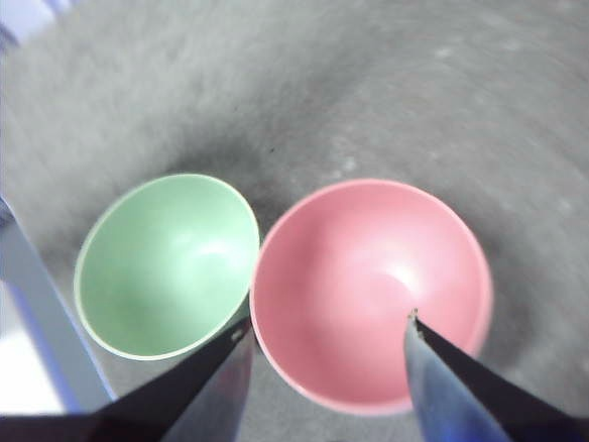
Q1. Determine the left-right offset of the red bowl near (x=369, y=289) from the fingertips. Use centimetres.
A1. Estimate: 3.2 centimetres to the right.

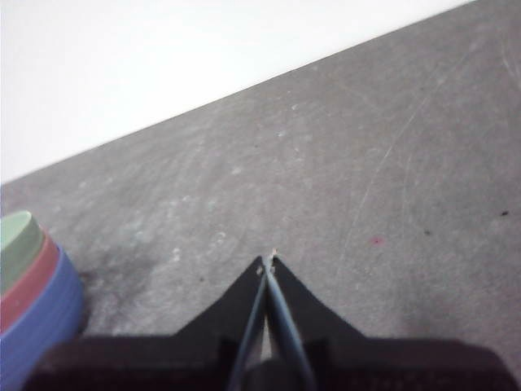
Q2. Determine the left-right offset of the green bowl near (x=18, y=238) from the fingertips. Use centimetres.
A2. Estimate: 19.0 centimetres to the left.

